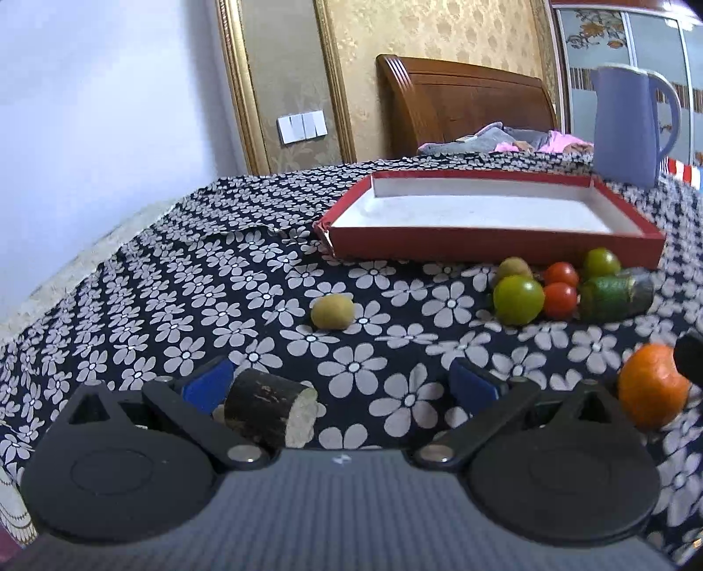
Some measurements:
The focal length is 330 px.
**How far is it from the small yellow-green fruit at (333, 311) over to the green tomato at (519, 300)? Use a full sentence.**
The real-world distance between the small yellow-green fruit at (333, 311) and the green tomato at (519, 300) is approximately 12.0 cm.

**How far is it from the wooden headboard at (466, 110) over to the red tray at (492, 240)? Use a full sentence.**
The real-world distance between the wooden headboard at (466, 110) and the red tray at (492, 240) is approximately 148.8 cm.

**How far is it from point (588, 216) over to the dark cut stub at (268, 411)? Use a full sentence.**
The real-world distance between point (588, 216) and the dark cut stub at (268, 411) is approximately 39.0 cm.

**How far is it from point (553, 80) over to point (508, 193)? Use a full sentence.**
The real-world distance between point (553, 80) and point (508, 193) is approximately 293.5 cm.

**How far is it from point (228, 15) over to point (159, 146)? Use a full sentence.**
The real-world distance between point (228, 15) and point (159, 146) is approximately 46.6 cm.

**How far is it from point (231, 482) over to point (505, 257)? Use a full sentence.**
The real-world distance between point (231, 482) and point (505, 257) is approximately 24.6 cm.

